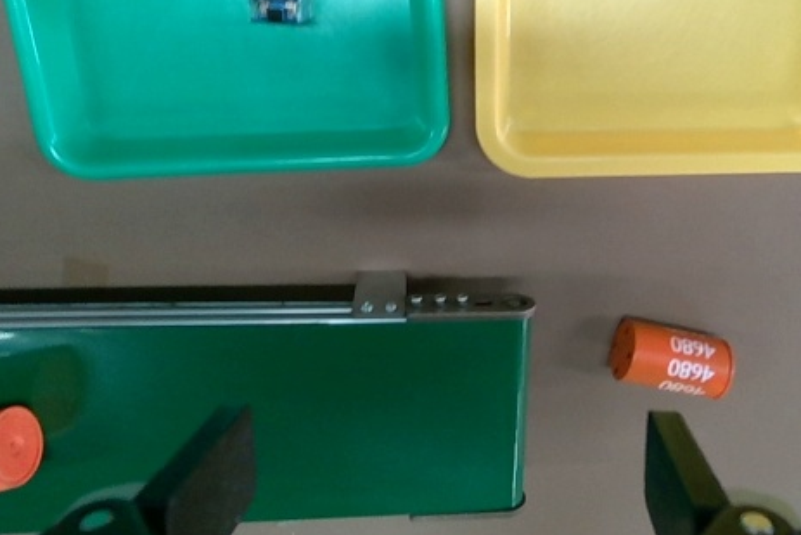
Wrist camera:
<question>Should a rope on the orange cylinder at x=663, y=357 be pulled leftwards to centre it in the frame? Return JSON.</question>
<answer>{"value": "yes"}</answer>
<question>After a horizontal flip of this frame, like a selfie preview, where would the green tray at x=153, y=77 appear: right or left? Return JSON.</question>
<answer>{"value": "right"}</answer>
<question>Is the right half of the image free of the orange cylinder at x=663, y=357? Return JSON.</question>
<answer>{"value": "no"}</answer>
